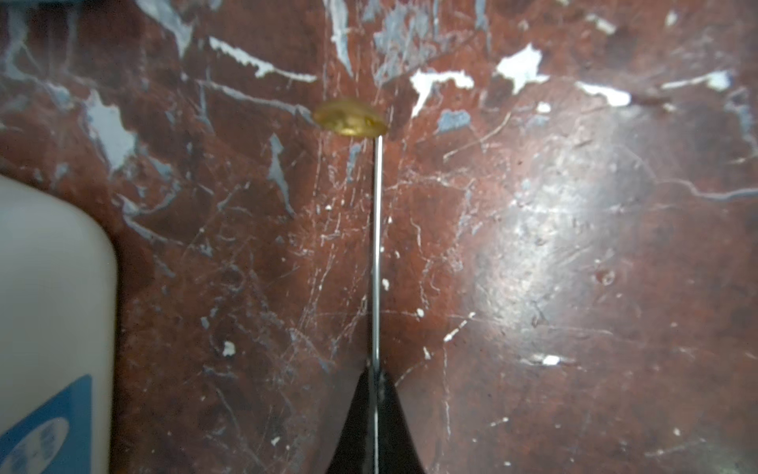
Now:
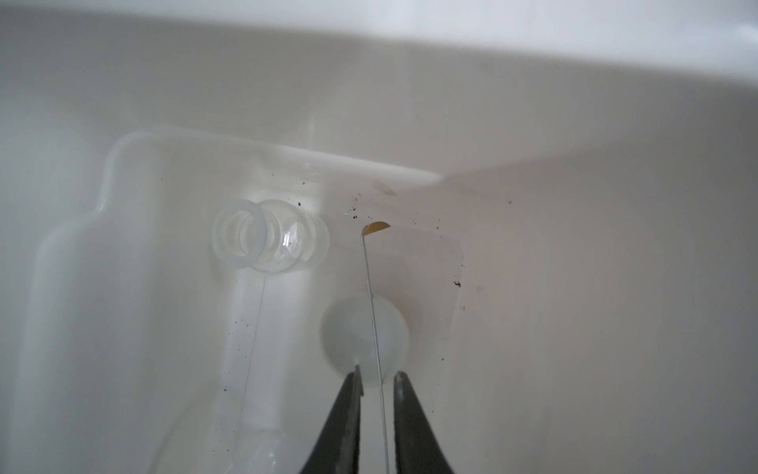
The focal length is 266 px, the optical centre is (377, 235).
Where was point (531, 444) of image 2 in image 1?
out of view
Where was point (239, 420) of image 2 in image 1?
out of view
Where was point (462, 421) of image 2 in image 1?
out of view
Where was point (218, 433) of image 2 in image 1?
out of view
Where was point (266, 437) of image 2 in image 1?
out of view
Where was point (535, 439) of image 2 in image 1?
out of view
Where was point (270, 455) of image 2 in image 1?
out of view
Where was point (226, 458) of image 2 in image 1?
out of view
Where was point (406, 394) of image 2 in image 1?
on the gripper
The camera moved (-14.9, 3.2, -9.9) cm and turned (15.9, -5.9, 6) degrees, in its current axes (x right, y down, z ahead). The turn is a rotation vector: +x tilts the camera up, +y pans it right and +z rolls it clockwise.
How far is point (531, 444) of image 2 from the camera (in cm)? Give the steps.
Same point in image 1: out of view, so can't triangulate
Depth ≈ 18.9 cm
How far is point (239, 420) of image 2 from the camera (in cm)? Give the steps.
Same point in image 1: out of view, so can't triangulate
Depth ≈ 23.2 cm
